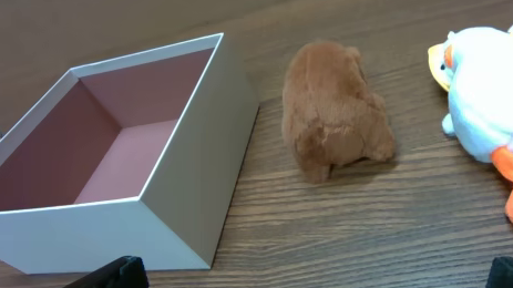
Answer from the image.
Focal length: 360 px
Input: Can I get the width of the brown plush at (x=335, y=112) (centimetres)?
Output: Roughly 7 centimetres.
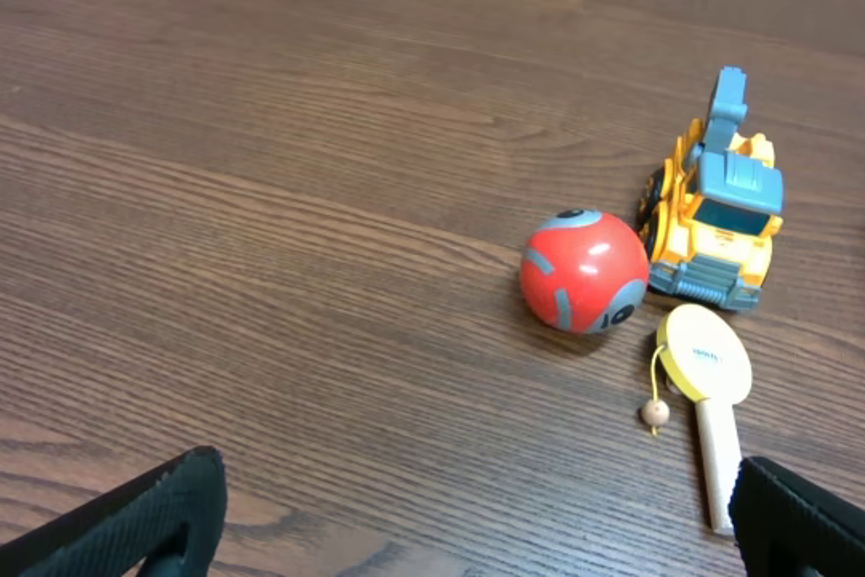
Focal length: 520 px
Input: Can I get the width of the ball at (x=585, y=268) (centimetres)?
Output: Roughly 6 centimetres.
